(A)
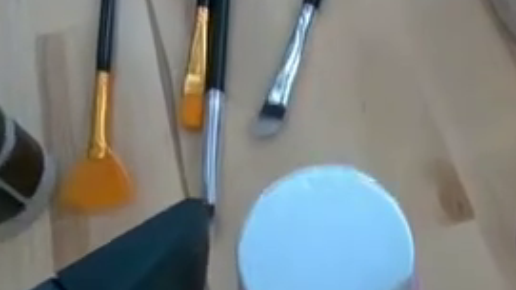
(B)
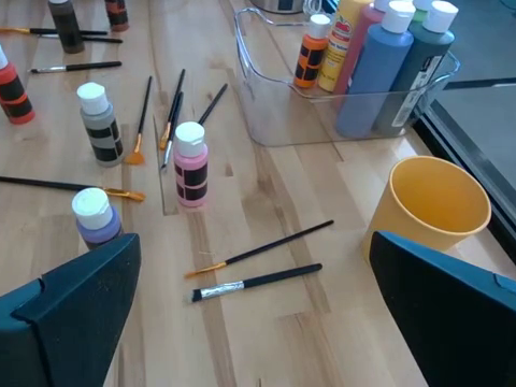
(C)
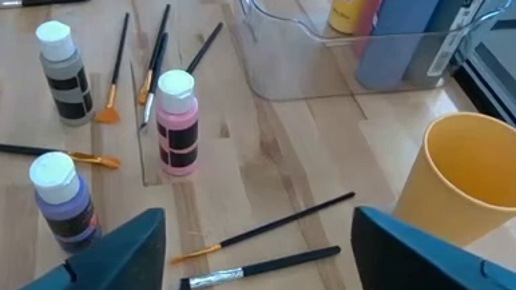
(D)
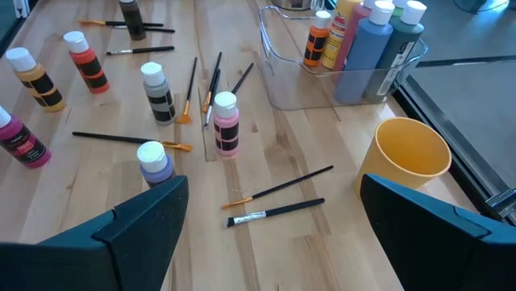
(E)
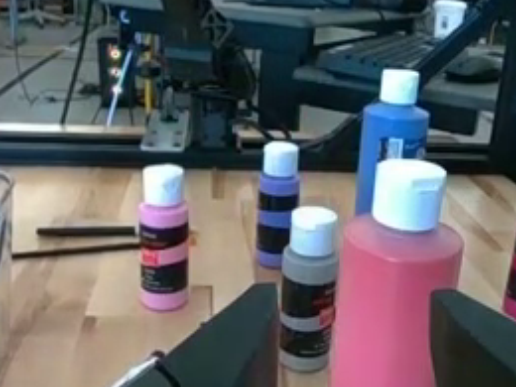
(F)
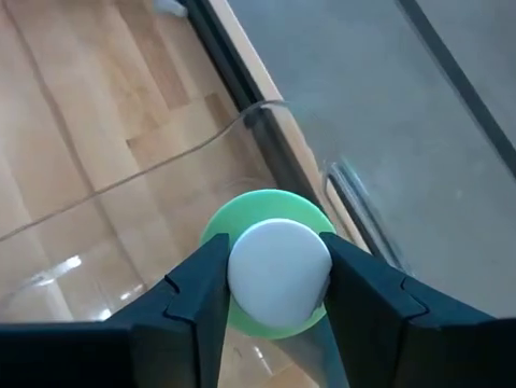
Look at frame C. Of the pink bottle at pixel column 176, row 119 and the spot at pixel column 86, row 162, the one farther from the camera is the spot at pixel column 86, row 162.
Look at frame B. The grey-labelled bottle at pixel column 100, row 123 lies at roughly 353 mm from the camera.
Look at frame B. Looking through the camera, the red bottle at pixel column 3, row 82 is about 382 mm away.
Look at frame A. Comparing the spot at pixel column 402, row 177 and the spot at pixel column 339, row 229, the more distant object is the spot at pixel column 402, row 177.
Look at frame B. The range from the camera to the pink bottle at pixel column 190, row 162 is 328 mm.
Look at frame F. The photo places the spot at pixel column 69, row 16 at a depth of 299 mm.
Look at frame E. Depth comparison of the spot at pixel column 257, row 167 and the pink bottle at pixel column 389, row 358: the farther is the spot at pixel column 257, row 167.
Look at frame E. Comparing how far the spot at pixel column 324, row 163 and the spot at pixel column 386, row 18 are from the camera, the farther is the spot at pixel column 386, row 18.
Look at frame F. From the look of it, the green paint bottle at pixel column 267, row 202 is 113 mm from the camera.
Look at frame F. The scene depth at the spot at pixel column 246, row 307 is 88 mm.
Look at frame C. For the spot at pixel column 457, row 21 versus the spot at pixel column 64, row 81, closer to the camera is the spot at pixel column 64, row 81.
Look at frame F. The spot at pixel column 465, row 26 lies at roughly 1461 mm from the camera.
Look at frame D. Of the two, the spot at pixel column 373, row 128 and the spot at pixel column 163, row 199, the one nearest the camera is the spot at pixel column 163, row 199.
